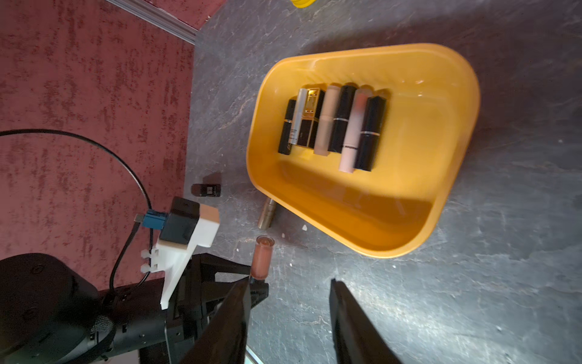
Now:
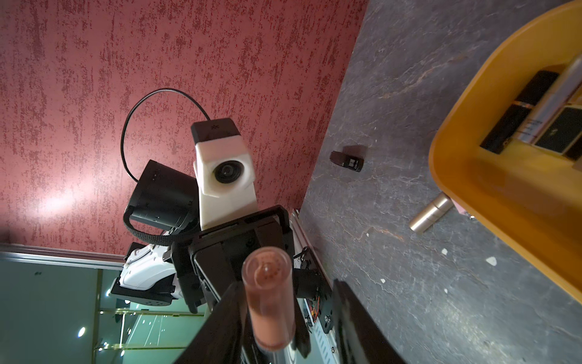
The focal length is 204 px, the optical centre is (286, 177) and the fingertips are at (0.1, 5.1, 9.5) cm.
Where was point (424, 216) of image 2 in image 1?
[264, 214]
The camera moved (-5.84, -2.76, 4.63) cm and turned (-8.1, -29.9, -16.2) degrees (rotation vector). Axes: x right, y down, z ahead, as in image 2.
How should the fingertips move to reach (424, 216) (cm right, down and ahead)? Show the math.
Match in image 1: (264, 214)
Lens distortion: small
Corrected for the turn = (264, 214) rotated by (8.1, 29.9, 16.2) degrees = (368, 194)
Shift in x = 368 - 424 = -56 px
Pixels from centre = 368 - 286 = 82 px
Depth = (focal length * move right - pixels from centre * move ahead) / shift = (204 * (-5.84) - 82 * 4.63) / (-56) = (-1191.36 - 379.66) / (-56) = -1571.02 / (-56) = 28.1 cm
Right of the camera ≈ 19.0 cm
Down from the camera ≈ 4.9 cm
From the fingertips = (right, down, depth) - fingertips = (19.0, 4.9, 28.1) - (0.1, 5.1, 9.5) = (18.9, -0.2, 18.6) cm
Is that point where the fingertips would close? no
